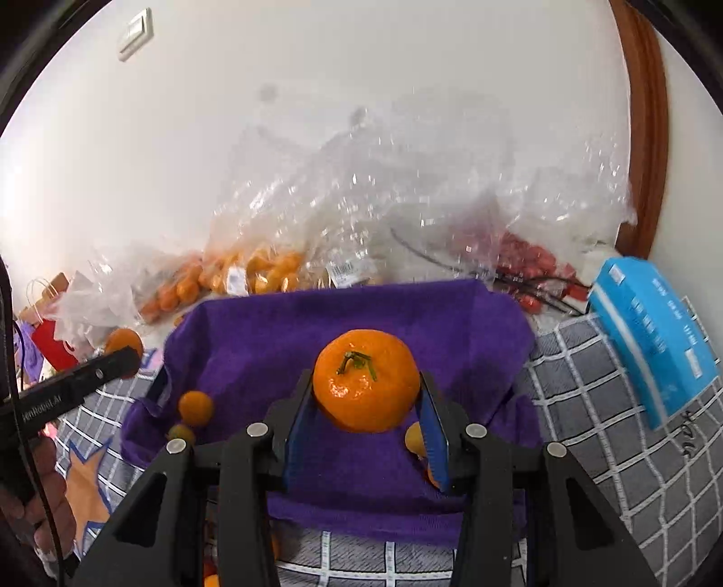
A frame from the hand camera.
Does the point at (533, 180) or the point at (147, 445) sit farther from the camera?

the point at (533, 180)

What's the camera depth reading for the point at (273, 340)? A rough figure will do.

28 centimetres

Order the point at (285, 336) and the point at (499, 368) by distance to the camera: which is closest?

the point at (499, 368)

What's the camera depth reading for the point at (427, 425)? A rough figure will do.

9 centimetres

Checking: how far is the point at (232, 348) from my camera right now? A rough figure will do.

28 centimetres

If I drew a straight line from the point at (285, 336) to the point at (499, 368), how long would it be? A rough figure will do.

21 centimetres

